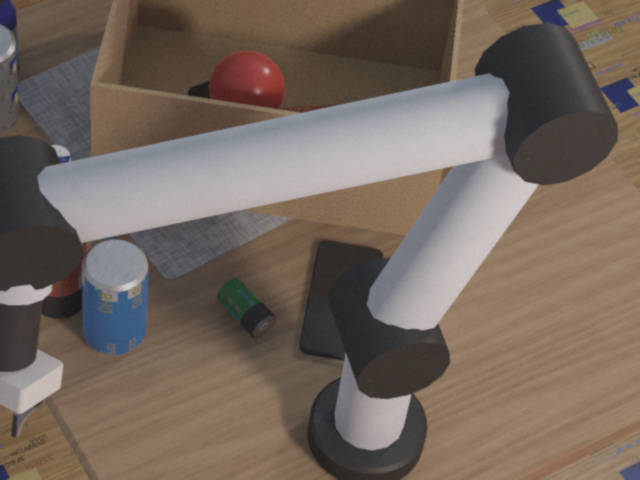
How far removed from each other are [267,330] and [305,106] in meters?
0.293

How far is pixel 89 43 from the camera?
222.2 centimetres

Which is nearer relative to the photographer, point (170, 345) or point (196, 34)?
point (170, 345)

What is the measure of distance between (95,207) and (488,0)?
195.6 cm

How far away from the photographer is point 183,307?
2.001 m

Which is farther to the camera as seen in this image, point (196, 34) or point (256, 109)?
point (196, 34)

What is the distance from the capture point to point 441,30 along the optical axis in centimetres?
218.6

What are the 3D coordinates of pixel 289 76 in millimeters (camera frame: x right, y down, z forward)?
(-36, -194, 2213)

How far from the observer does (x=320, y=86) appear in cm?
220.8

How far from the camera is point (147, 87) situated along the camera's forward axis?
2.182 meters

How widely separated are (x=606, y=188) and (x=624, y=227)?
0.191 feet

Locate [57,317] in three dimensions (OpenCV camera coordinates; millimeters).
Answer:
(-278, 82, 1975)

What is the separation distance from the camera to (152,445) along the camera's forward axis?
1893 millimetres

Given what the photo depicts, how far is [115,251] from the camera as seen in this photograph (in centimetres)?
188.6

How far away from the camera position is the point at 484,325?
2.023 metres

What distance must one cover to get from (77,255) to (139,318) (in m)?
0.344

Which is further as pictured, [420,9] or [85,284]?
[420,9]
